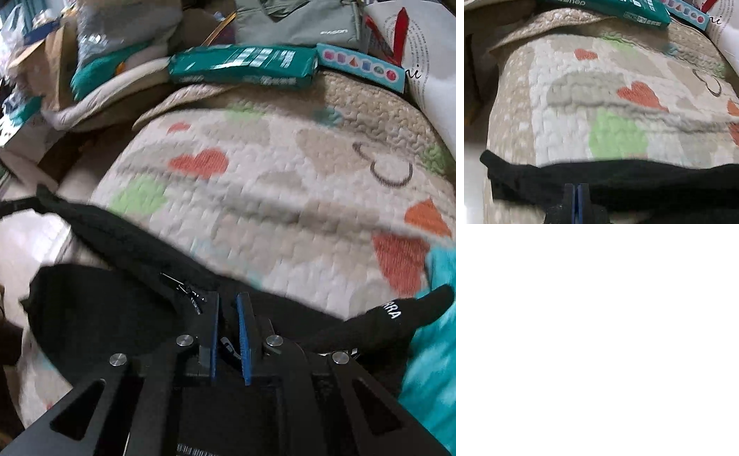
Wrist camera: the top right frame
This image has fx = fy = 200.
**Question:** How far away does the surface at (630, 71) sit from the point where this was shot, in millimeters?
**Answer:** 382 mm

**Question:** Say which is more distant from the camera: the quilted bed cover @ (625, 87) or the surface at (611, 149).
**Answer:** the quilted bed cover @ (625, 87)

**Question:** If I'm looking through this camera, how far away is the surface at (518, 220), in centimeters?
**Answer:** 17.5 cm

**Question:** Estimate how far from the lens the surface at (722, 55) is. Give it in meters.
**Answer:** 0.601 m

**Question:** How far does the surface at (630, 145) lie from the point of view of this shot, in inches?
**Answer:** 10.9 in

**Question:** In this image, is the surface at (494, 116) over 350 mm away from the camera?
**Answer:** no

